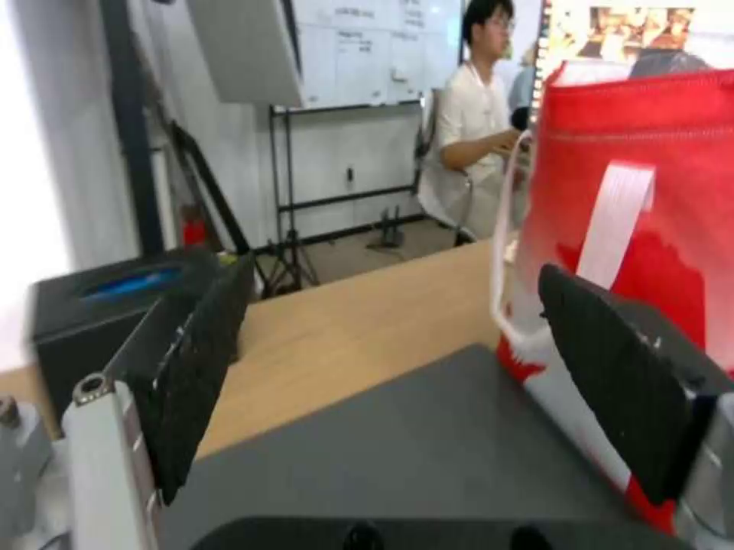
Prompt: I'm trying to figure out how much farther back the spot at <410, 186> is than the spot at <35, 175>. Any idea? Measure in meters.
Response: 2.94 m.

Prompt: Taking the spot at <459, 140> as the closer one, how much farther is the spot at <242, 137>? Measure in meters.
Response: 0.71 m.

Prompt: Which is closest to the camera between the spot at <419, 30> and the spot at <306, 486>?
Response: The spot at <306, 486>.

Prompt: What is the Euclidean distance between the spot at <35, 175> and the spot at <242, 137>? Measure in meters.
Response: 2.35 m.

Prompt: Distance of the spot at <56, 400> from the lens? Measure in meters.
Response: 0.38 m.

